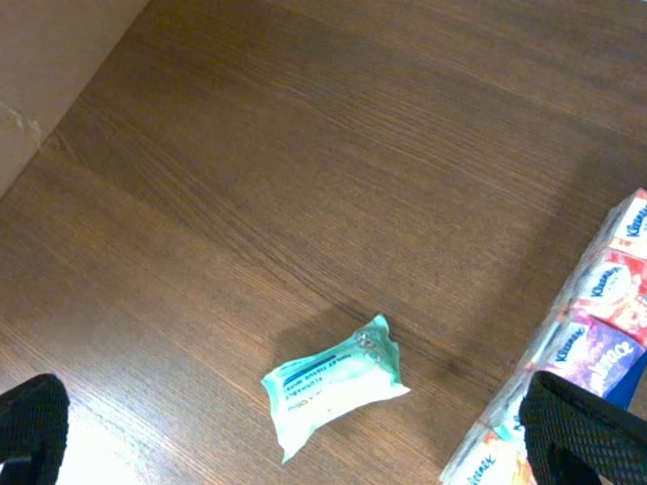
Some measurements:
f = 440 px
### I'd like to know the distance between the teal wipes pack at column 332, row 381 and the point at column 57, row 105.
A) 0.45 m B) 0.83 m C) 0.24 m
A)

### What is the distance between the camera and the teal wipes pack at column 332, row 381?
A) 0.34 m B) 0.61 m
A)

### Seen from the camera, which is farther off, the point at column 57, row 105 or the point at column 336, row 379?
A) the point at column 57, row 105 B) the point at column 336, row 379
A)

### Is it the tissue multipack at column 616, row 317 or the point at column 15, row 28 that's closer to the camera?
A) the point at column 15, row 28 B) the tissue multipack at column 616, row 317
B)

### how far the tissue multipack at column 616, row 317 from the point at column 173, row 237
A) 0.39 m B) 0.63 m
A)

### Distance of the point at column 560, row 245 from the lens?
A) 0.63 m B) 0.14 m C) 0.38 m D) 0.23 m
C)

